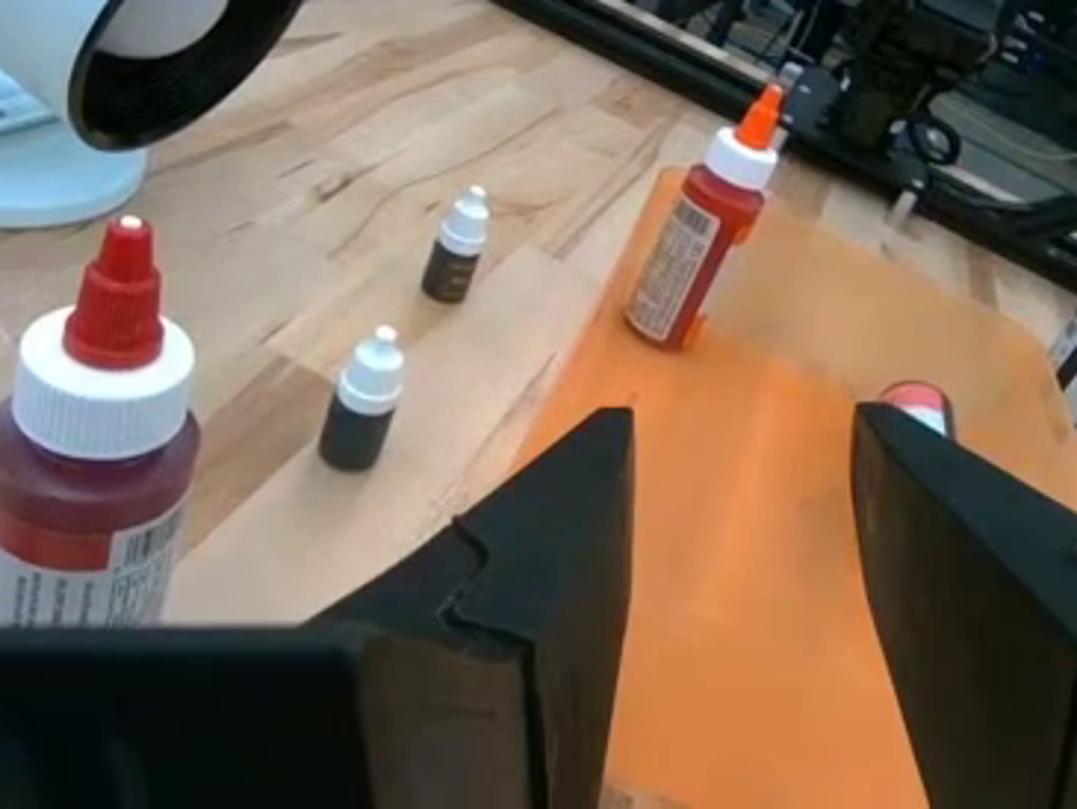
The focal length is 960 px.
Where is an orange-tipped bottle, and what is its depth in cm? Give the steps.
Location: (721, 205)
Edges: (650, 341), (777, 87)
Size in pixels = √((777 − 650)² + (341 − 87)²) = 284 px
Real size ≈ 12.2 cm
Depth = focal length × real size / size in pixels = 960 × 12.2 / 284 = 41.2 cm
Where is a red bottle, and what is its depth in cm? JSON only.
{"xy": [89, 441], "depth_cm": 16.1}
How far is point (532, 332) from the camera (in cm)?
39.9
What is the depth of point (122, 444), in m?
0.16
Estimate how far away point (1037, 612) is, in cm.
6.3
